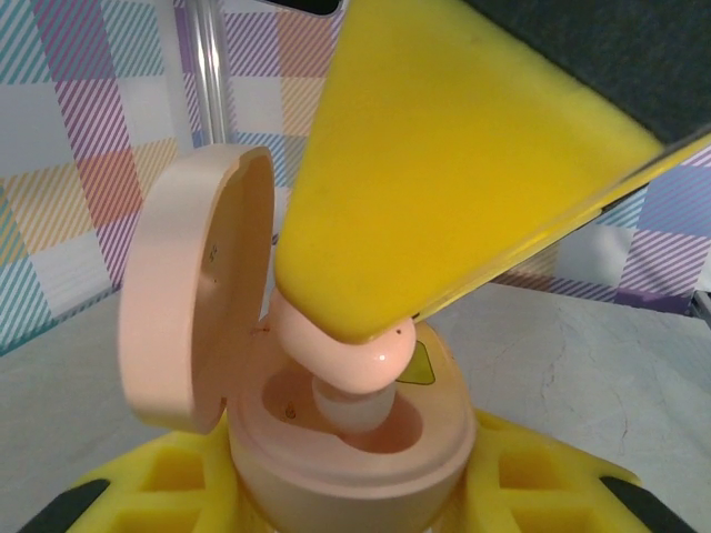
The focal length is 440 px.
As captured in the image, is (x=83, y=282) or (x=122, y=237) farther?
(x=122, y=237)

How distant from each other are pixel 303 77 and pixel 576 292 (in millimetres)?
521

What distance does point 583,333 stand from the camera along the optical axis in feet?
1.617

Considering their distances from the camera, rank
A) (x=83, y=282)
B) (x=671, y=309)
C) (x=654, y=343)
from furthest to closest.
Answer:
1. (x=671, y=309)
2. (x=83, y=282)
3. (x=654, y=343)

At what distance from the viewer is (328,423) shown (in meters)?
0.065

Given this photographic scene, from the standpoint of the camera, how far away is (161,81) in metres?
0.632

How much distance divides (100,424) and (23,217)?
26.3 cm

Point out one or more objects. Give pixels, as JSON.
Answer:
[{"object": "charging case", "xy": [368, 449]}]

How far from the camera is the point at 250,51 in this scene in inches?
26.53

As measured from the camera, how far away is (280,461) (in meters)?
0.055

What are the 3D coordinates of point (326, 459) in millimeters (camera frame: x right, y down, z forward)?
(-3, 24, 55)

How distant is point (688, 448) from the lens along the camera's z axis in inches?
13.72

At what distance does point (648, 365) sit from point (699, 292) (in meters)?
0.222

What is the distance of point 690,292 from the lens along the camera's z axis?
587 millimetres

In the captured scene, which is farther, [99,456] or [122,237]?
[122,237]

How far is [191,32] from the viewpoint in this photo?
2.158ft

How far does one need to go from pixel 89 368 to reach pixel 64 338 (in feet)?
0.244

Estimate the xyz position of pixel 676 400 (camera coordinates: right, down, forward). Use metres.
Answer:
(0.301, 0.122, 0.397)
